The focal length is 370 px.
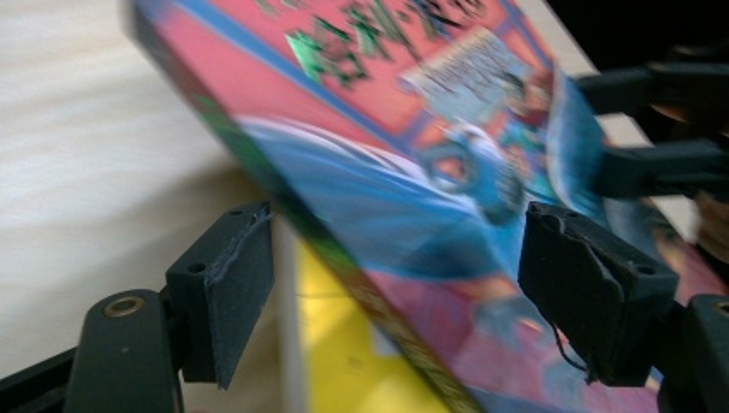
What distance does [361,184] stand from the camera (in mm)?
100

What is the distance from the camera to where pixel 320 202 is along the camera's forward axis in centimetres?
9.3

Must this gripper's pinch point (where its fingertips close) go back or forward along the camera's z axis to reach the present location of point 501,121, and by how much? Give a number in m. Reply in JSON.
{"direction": "forward", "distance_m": 0.033}

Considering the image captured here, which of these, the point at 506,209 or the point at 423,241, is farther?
the point at 506,209

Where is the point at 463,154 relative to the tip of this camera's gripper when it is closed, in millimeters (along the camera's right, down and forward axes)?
(24, -25, 14)

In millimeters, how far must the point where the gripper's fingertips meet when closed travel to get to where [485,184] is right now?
38

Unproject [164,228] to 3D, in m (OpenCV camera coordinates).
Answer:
(-0.073, 0.008, 0.136)

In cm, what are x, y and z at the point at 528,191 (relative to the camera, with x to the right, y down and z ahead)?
(6.2, -0.6, 14.1)

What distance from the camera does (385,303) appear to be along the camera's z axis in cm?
9.6

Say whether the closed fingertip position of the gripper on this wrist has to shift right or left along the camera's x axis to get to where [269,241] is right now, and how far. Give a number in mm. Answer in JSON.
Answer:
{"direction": "left", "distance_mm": 33}

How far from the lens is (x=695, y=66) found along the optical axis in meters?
0.187

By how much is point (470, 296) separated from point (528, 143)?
0.077m

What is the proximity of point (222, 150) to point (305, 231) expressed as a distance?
84mm

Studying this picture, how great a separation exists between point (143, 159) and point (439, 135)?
0.111 m

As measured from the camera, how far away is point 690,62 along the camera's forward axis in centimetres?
19.2

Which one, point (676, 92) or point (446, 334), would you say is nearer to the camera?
point (446, 334)

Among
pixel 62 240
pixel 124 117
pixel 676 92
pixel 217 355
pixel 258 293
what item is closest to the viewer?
pixel 217 355

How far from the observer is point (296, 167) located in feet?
0.304

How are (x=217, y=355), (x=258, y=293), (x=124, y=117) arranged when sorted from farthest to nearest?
(x=124, y=117), (x=258, y=293), (x=217, y=355)

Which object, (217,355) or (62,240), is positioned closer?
(217,355)

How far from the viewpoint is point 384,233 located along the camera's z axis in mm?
100

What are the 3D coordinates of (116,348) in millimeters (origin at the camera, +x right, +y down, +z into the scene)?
(-35, 20, 52)

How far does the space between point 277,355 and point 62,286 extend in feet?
0.237

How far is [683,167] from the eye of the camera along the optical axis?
0.147 meters

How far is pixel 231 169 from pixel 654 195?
18.0 cm

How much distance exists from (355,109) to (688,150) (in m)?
0.136

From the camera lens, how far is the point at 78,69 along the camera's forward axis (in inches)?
5.64
